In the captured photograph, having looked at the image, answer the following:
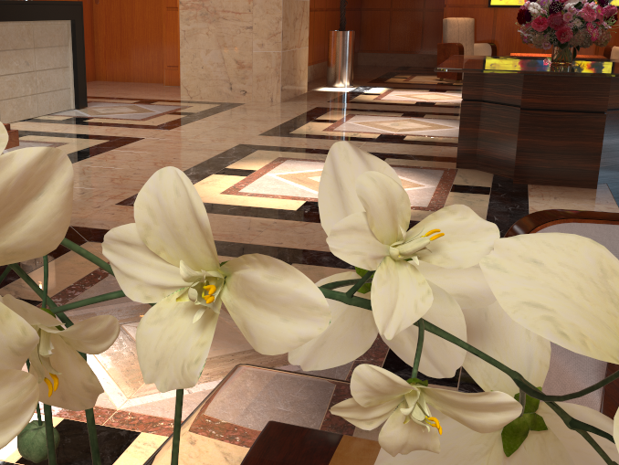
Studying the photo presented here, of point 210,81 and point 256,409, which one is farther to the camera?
point 210,81

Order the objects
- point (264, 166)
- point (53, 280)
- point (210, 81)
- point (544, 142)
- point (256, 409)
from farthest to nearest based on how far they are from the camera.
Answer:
point (210, 81), point (264, 166), point (544, 142), point (53, 280), point (256, 409)

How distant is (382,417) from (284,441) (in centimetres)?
89

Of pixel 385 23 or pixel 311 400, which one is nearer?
pixel 311 400

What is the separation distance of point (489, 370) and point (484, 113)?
5456mm

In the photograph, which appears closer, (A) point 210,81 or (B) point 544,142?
(B) point 544,142

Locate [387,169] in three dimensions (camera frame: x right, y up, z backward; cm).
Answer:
(5, 4, -50)

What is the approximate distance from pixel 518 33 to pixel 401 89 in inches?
120

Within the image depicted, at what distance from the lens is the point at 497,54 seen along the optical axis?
13550mm

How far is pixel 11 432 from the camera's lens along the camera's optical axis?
10.4 inches

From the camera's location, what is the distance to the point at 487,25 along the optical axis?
44.2ft

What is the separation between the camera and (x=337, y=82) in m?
11.7

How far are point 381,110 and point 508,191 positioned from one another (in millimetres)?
4158

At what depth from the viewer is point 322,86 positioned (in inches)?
466

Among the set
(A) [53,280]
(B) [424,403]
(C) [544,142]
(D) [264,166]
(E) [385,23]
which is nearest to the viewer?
(B) [424,403]

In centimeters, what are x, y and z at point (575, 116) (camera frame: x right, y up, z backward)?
(169, 74, -530)

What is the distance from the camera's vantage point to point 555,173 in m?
5.42

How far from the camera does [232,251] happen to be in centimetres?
381

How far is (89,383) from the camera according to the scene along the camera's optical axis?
37 centimetres

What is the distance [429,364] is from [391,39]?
16.1 m

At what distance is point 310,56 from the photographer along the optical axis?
1236 cm

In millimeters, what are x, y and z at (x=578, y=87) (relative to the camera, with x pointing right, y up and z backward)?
(1691, 916, -5253)

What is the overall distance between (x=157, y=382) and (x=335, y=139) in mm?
6863
